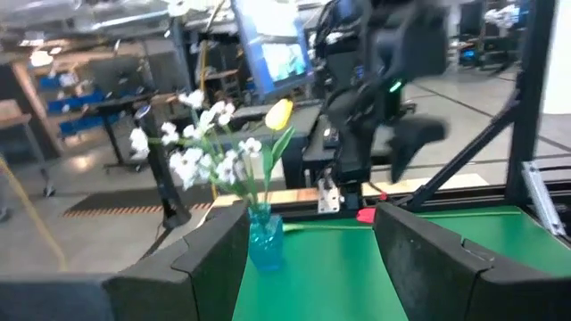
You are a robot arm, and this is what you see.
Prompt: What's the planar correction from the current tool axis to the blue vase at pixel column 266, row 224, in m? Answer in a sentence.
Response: To line the gripper up with the blue vase at pixel column 266, row 224 in its own frame, it should move 0.052 meters to the left and 0.234 meters down.

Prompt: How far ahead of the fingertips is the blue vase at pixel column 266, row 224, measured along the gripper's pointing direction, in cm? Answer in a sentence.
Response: The fingertips would come level with the blue vase at pixel column 266, row 224 after a forward move of 37.0 centimeters.

